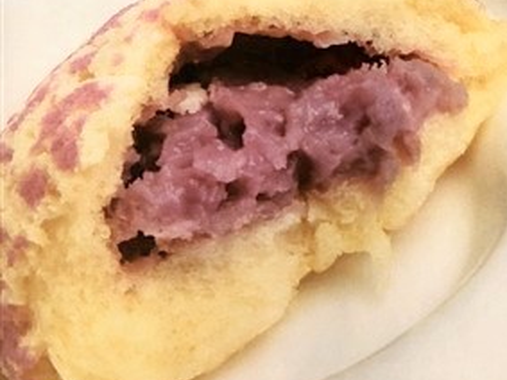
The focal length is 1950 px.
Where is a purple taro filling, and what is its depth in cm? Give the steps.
Position in the image: (269, 135)
Opposite edges: (108, 210), (438, 70)
Size in pixels = sqrt((438 - 108)^2 + (210 - 70)^2) = 358 px
True size: about 5.4 cm
Distance = focal length * true size / size in pixels = 1950 * 5.4 / 358 = 29.4 cm
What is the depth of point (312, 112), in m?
0.295
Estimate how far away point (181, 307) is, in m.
0.288
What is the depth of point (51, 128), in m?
0.283
